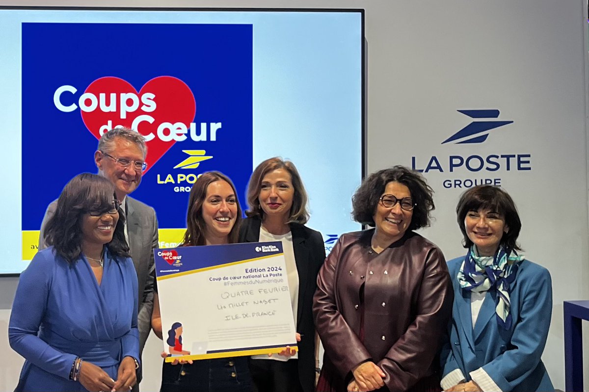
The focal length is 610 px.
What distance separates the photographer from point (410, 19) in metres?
3.99

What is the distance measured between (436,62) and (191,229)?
2.14 m

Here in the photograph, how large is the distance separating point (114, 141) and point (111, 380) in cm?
125

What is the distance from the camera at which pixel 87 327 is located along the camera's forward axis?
7.98 feet

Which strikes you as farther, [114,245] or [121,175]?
[121,175]

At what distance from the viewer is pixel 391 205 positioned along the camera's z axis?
2.65 metres

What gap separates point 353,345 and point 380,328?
134 mm

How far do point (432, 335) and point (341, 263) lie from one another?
50cm

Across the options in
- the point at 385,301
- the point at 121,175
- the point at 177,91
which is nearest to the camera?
the point at 385,301

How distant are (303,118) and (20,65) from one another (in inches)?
70.3

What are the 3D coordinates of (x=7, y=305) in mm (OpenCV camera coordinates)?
(-1804, 688, 3824)

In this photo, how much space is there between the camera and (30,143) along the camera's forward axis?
3764mm

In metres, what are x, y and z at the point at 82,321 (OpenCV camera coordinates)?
(-0.85, 0.50, 2.43)

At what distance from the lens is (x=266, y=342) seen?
2.60m

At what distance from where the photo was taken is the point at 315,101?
392 cm

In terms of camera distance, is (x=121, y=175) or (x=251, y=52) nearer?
(x=121, y=175)

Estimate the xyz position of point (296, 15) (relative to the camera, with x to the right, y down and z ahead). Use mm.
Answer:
(11, -1156, 3902)

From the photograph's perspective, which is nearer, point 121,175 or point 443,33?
point 121,175

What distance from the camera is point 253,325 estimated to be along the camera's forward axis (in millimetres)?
2623

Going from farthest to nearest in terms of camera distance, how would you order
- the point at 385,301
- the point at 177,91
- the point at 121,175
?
the point at 177,91
the point at 121,175
the point at 385,301

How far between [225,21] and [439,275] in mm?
2204

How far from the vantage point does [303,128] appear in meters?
3.91

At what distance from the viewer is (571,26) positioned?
4.07 m
